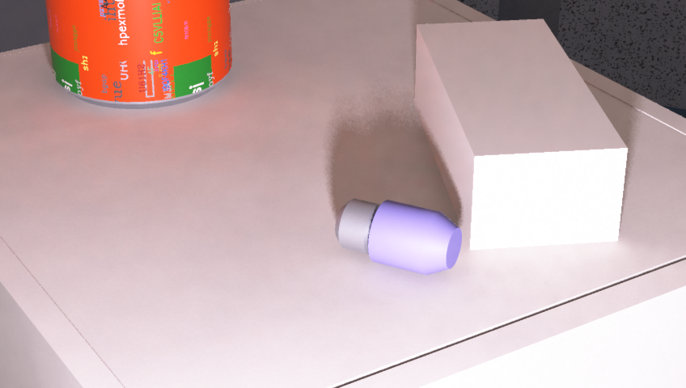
larger camera distance the surface at [638, 56] or the plug at [400, 235] = surface at [638, 56]
the block at [517, 136] distance from viewpoint (m) = 0.47
estimated depth of the surface at [658, 261] (m) = 0.47
est. distance the surface at [658, 261] to the block at [517, 136] (m) = 0.06
the surface at [138, 60] camera distance (m) = 0.56
the surface at [417, 82] camera range (m) = 0.56
